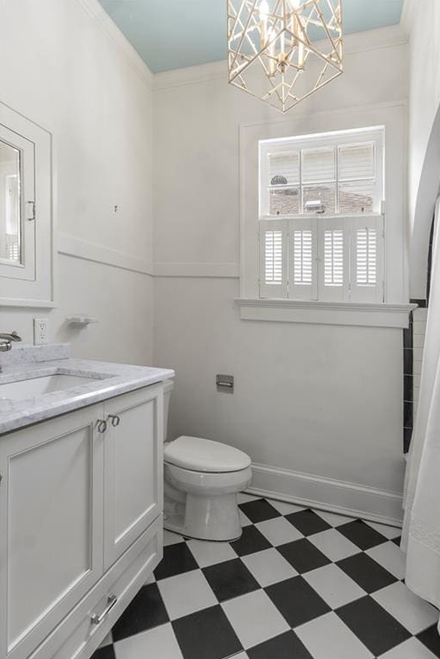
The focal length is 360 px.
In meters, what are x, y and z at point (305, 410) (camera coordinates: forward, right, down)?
(2.17, 0.51, 0.48)

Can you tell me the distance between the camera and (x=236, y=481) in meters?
1.74

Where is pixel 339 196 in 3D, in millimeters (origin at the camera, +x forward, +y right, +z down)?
(2137, 710, -789)

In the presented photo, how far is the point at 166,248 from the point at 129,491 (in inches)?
64.4

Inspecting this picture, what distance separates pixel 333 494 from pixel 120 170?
2.26 m

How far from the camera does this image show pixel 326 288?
2.11 m

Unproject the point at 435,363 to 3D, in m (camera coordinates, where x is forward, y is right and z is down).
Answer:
(1.45, 0.86, 0.14)

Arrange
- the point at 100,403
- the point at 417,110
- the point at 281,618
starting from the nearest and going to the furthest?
1. the point at 100,403
2. the point at 281,618
3. the point at 417,110

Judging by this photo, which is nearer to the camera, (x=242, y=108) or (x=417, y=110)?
(x=417, y=110)

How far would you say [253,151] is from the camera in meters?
2.22

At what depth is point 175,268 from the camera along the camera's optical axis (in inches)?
95.4

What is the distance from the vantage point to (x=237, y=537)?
1.82 meters

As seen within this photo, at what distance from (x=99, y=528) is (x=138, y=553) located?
0.32m

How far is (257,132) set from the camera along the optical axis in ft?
7.24

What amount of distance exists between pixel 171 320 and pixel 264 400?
0.81m

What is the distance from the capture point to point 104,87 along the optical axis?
1942 mm

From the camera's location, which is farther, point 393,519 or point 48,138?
point 393,519

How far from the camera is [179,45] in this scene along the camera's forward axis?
210 centimetres

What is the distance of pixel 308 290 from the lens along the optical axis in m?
2.15

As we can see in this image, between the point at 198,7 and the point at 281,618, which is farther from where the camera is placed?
the point at 198,7

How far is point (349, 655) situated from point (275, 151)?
8.00ft

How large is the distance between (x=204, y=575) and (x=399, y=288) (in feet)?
5.62

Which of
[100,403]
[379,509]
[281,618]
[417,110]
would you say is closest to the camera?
[100,403]
